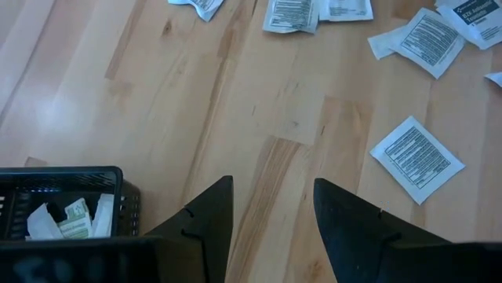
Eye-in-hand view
Q: Say the move that gets the fingers lined up with the square white packet at [292, 16].
A) 1.1 in to the right, 3.5 in up B) 1.1 in to the left, 3.5 in down C) 1.1 in to the right, 3.5 in down D) 1.1 in to the left, 3.5 in up
A: A
Q: How far is the black basket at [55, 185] from the end of the gripper fingers?
A) 8.1 in B) 13.0 in
A: A
Q: Determine the axial distance between the fingertips and the square white packet at [292, 16].
A) 3.5 in B) 7.0 in
A: B
